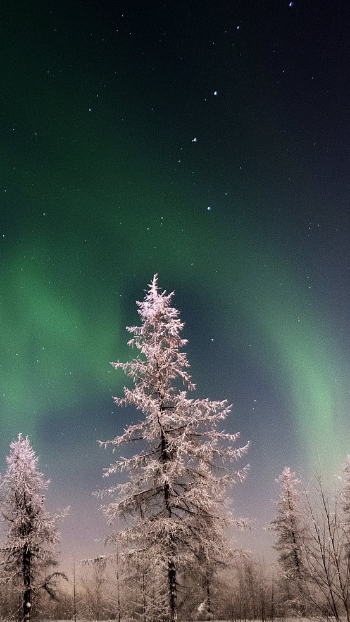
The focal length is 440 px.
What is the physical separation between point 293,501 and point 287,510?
2806 millimetres

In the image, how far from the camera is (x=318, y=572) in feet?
31.6

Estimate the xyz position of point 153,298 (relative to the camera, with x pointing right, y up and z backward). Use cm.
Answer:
(-88, 33, -1750)

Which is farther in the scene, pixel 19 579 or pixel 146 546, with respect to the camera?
pixel 19 579

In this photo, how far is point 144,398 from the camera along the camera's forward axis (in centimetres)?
1625

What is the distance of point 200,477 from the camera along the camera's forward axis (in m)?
15.8

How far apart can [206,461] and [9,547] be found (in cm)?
924

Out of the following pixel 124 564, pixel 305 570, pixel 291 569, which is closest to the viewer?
pixel 305 570

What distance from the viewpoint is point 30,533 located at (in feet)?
60.8

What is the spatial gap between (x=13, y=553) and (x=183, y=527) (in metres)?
8.22

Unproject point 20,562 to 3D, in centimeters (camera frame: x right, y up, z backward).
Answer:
(-642, -1054, -1826)

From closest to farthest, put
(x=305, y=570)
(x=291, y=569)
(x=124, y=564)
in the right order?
(x=305, y=570) < (x=124, y=564) < (x=291, y=569)

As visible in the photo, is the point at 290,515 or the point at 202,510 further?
the point at 290,515

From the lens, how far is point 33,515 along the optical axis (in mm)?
18825

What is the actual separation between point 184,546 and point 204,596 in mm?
13054

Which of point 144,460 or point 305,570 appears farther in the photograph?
point 144,460

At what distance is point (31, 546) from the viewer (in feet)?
59.5

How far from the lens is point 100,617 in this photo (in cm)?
2699

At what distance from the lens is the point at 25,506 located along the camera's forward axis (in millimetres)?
18670

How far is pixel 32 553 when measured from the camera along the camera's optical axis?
18.3m

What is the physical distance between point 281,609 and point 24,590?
619 inches

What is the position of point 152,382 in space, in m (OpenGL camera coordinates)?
(-0.90, -2.89, -17.01)

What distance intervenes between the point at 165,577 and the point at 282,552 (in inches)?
597
